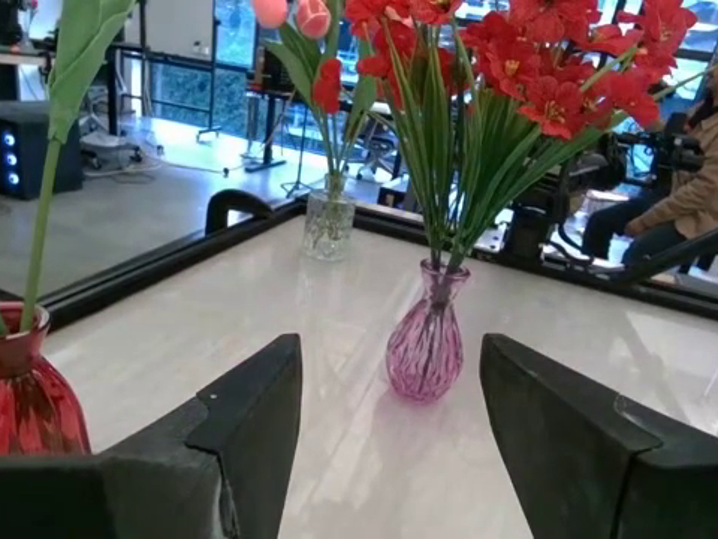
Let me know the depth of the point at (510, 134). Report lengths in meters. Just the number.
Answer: 0.28
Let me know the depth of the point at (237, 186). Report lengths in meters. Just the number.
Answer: 4.13
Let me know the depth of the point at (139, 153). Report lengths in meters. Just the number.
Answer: 4.30
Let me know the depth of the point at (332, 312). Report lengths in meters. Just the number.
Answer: 0.52
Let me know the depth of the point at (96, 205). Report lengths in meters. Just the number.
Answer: 3.18
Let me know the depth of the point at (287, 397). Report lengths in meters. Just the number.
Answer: 0.09
